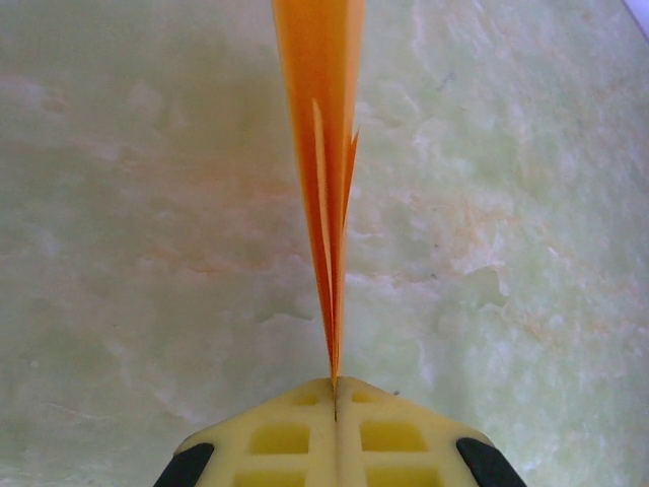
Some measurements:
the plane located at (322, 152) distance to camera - 3.4 in
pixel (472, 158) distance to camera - 10.8 in
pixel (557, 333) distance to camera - 12.3 in
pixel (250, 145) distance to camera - 7.2 in
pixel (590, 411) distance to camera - 12.9 in
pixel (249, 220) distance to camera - 7.1 in
